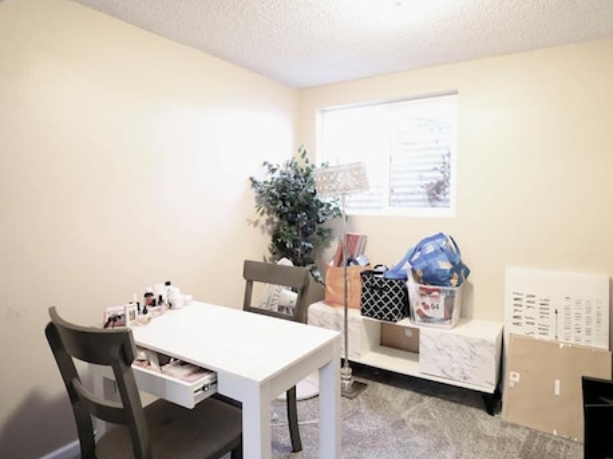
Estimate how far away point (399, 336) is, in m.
3.002
